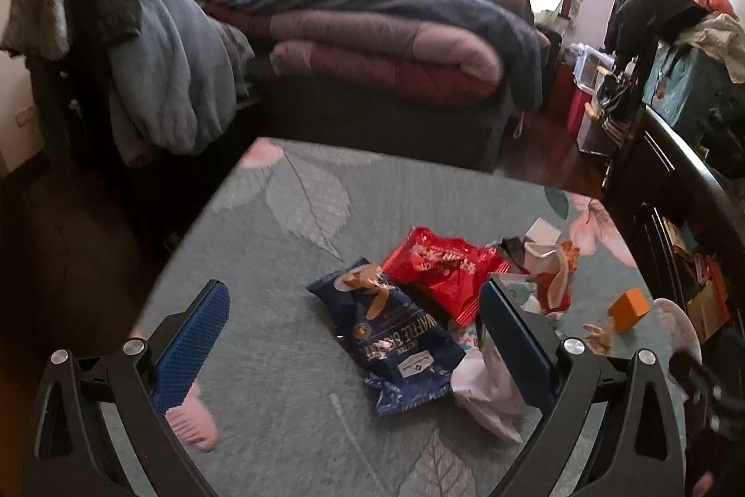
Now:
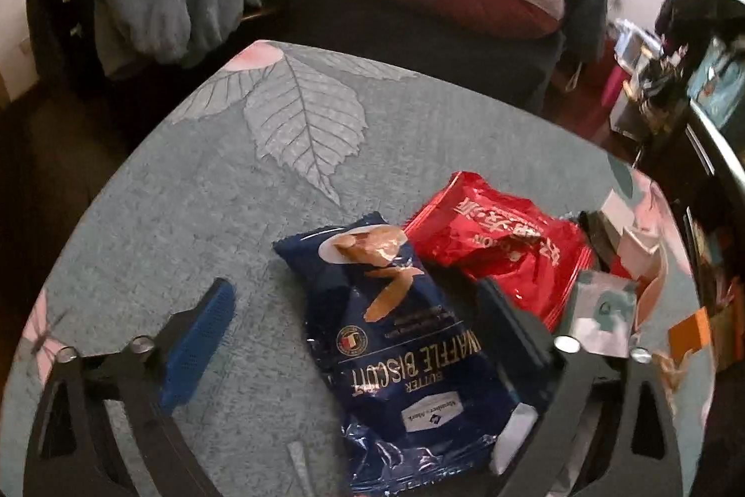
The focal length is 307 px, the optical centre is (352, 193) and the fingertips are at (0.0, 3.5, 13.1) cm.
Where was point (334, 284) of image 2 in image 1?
[345, 303]
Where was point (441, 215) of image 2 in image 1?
[401, 255]
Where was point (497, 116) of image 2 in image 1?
[444, 180]
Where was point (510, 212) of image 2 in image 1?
[443, 247]
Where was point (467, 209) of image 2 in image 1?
[416, 249]
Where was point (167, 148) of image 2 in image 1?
[216, 230]
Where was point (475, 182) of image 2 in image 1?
[423, 233]
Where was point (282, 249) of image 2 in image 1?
[313, 288]
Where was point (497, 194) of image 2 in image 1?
[436, 238]
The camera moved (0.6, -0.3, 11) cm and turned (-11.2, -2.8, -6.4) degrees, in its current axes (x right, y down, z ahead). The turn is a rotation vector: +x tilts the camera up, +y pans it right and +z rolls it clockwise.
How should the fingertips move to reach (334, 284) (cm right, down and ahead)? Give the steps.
Same point in image 1: (345, 303)
Lens distortion: small
With the camera's turn undone = (345, 303) rotated by (11.2, 2.8, 6.4) degrees = (352, 238)
Shift in y = 238 − 284 = -46 px
Pixels from centre = 238 − 193 = 45 px
Depth = (focal length × move down − pixels from centre × move ahead) / shift = (307 × (-0.3) − 45 × 11) / (-46) = (-92.1 − 495) / (-46) = -587.1 / (-46) = 12.8 cm
Right of the camera = (x − centre x) × depth / focal length = (334 − 352) × 12.8 / 307 = -0.8 cm
Down from the camera = (y − centre y) × depth / focal length = (284 − 193) × 12.8 / 307 = 3.8 cm
From the fingertips = (right, down, depth) − fingertips = (-0.8, 3.8, 12.8) − (0.0, 3.5, 13.1) = (-0.8, 0.3, -0.3) cm
Would the fingertips close on that exact spot? yes
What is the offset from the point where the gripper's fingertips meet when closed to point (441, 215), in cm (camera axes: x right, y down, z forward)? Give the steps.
Same point in image 1: (401, 255)
Lens distortion: small
With the camera's turn undone = (401, 255) rotated by (11.2, 2.8, 6.4) degrees = (411, 200)
Shift in x = 411 − 441 = -30 px
Pixels from centre = 411 − 352 = 59 px
Depth = (focal length × move right − pixels from centre × move ahead) / shift = (307 × 0.6 − 59 × 11) / (-30) = (184.2 − 649) / (-30) = -464.8 / (-30) = 15.5 cm
Right of the camera = (x − centre x) × depth / focal length = (441 − 352) × 15.5 / 307 = 4.5 cm
Down from the camera = (y − centre y) × depth / focal length = (215 − 193) × 15.5 / 307 = 1.1 cm
From the fingertips = (right, down, depth) − fingertips = (4.5, 1.1, 15.5) − (0.0, 3.5, 13.1) = (4.5, -2.4, 2.4) cm
Would the fingertips close on that exact spot? no
